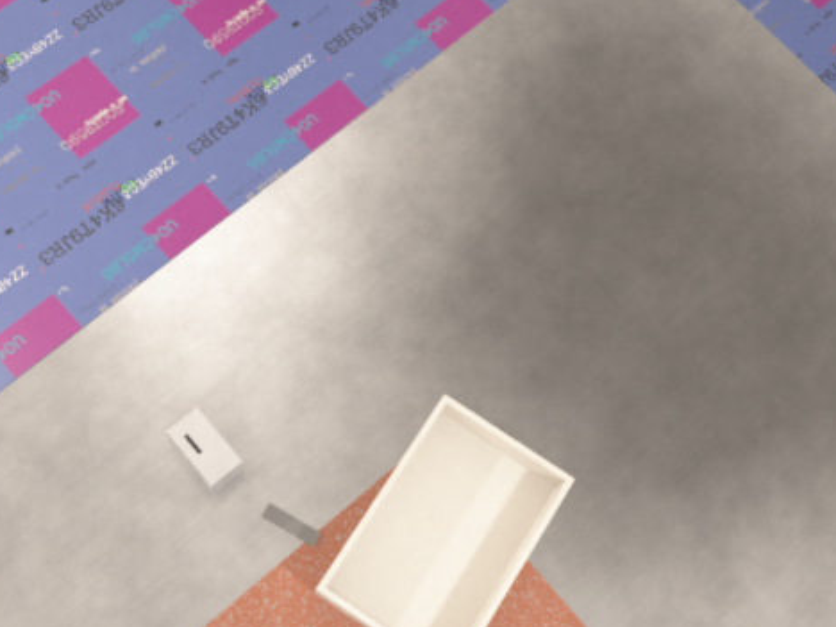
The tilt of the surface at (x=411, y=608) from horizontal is 0°.
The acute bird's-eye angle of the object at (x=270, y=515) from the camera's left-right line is 29°.
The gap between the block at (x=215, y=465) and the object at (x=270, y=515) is 0.044 metres.
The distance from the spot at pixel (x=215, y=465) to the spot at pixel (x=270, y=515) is 0.084 metres.
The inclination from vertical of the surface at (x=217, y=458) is 90°.
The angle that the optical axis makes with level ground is 69°.
